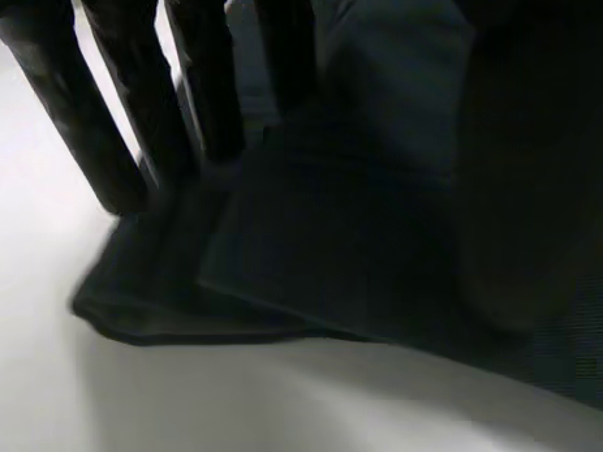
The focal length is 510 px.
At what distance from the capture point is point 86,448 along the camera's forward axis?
0.483ft

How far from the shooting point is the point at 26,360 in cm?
17.6

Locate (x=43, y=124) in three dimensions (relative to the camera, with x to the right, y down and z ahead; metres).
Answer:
(-0.173, -0.068, 0.340)

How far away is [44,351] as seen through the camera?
0.18 metres

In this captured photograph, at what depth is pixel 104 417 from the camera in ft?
0.51

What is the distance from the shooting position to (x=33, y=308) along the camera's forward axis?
0.20 metres

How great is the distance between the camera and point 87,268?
0.21 m

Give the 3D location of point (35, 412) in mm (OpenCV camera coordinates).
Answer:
(-86, 60, 158)

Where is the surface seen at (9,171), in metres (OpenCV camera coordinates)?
(-0.171, -0.032, 0.295)

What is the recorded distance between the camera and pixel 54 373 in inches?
6.68

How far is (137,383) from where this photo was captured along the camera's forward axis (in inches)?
6.44

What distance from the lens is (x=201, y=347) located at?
0.17 metres
